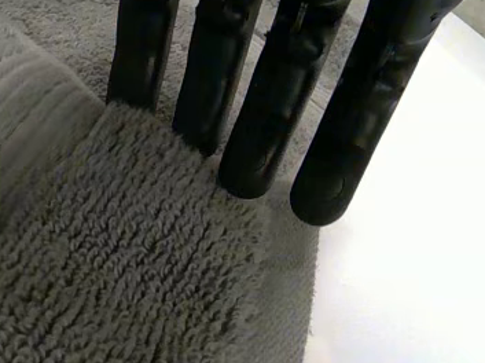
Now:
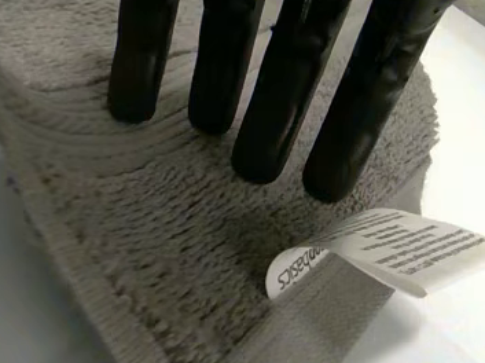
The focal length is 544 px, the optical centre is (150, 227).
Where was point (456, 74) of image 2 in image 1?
out of view
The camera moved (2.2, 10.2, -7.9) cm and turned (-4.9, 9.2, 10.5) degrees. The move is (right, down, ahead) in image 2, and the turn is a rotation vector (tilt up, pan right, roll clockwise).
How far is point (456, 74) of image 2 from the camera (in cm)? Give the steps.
Same point in image 1: out of view, so can't triangulate
Depth: about 38.0 cm
